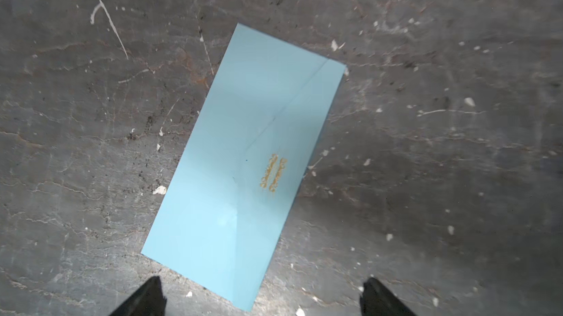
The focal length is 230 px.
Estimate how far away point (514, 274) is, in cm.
18.6
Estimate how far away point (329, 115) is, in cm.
20.8
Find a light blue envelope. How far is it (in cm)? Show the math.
Pixel: (231, 192)
Edges: (195, 281), (290, 44)
Apparent size = √((290 − 195)² + (281 − 44)²) = 255 px
Real size ≈ 21.9 cm
Distance = focal length × real size ÷ apparent size = 230 × 21.9 ÷ 255 = 19.8 cm
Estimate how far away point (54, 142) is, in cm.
22.6
